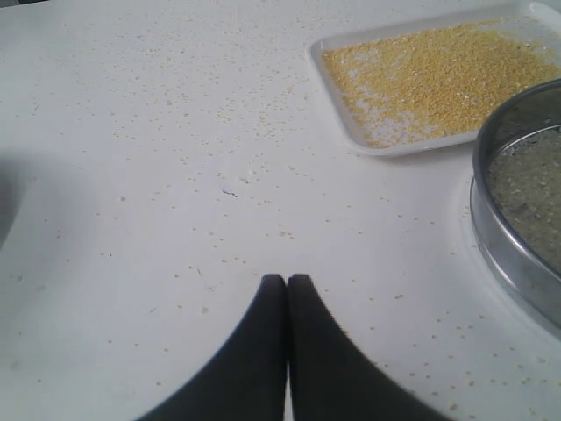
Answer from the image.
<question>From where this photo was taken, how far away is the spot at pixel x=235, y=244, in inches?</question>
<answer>11.2 in</answer>
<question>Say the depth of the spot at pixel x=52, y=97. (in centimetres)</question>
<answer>44.0 cm</answer>
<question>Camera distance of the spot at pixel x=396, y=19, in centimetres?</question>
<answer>47.7 cm</answer>
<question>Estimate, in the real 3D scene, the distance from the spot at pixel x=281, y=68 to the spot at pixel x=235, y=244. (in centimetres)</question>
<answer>21.9 cm</answer>
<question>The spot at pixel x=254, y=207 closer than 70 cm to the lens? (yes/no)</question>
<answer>yes</answer>
